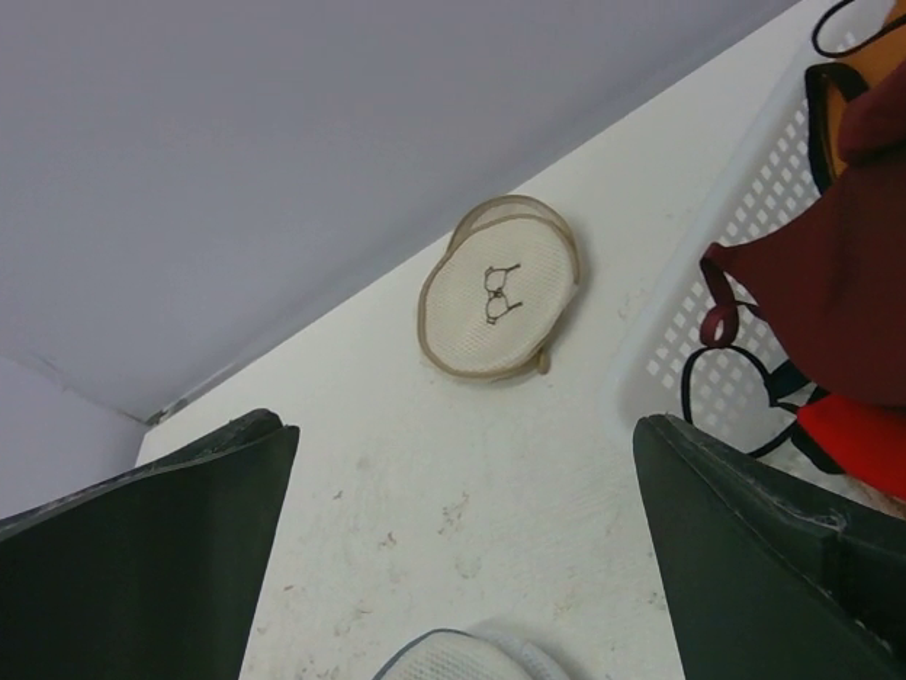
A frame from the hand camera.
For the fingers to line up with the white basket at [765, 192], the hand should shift 17.1 centimeters right.
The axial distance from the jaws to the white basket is 21.6 centimeters.
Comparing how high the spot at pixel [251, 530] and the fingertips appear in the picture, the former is lower.
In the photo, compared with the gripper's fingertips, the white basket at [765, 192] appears higher.
